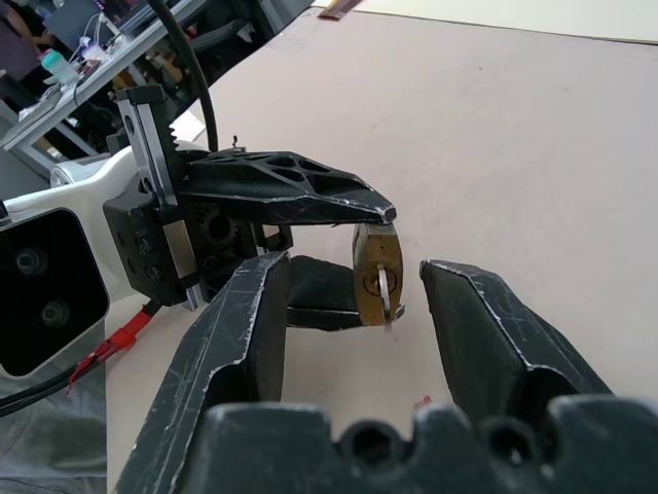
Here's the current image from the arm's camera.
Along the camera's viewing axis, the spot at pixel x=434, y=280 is 11cm out.
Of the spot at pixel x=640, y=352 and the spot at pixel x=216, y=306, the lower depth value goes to the spot at pixel x=216, y=306.
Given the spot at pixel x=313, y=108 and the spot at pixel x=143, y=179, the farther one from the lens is the spot at pixel x=313, y=108.
